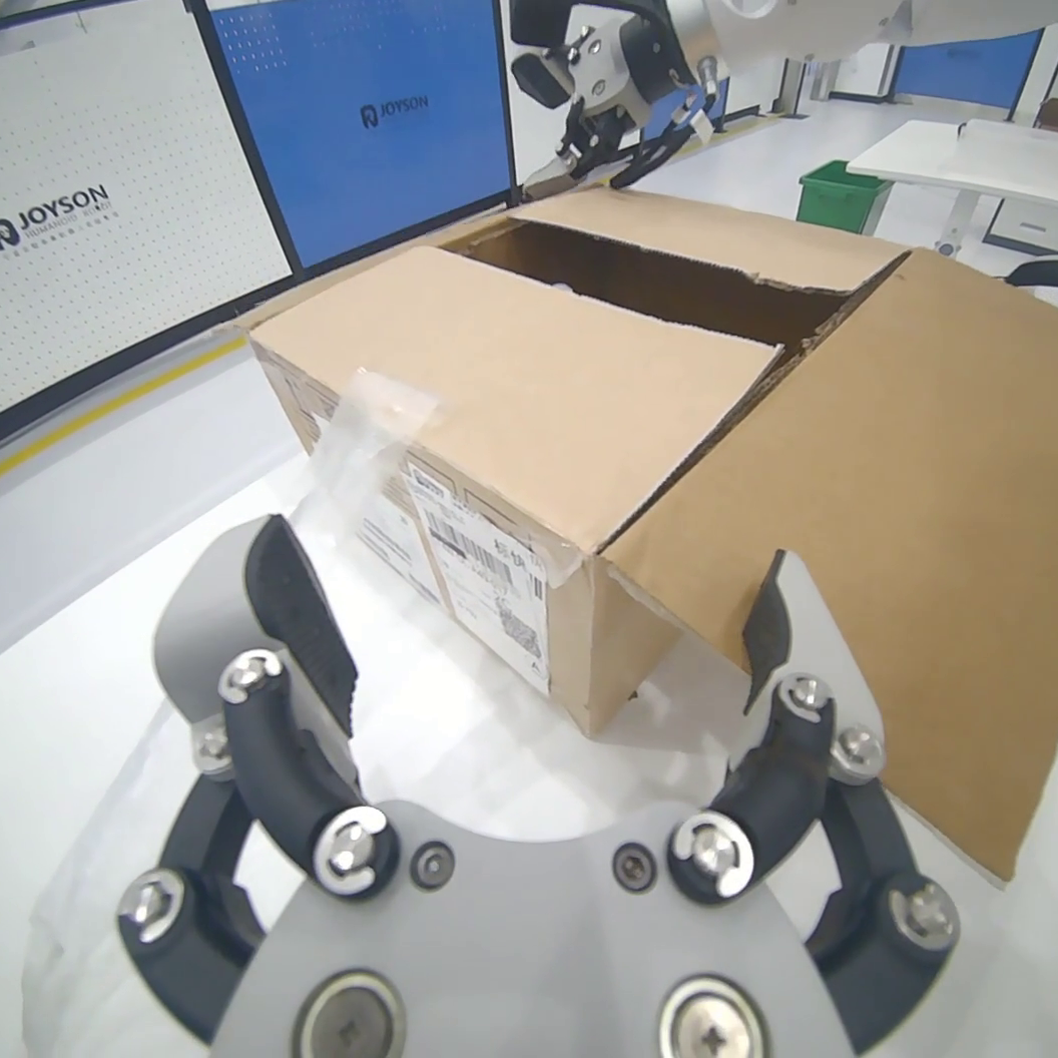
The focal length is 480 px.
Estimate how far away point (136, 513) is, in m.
1.36
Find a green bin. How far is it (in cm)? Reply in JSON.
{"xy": [837, 197], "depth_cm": 148.5}
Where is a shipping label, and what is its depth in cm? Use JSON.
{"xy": [480, 562], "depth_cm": 20.3}
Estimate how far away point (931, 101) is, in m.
4.96
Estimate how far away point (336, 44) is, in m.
1.84
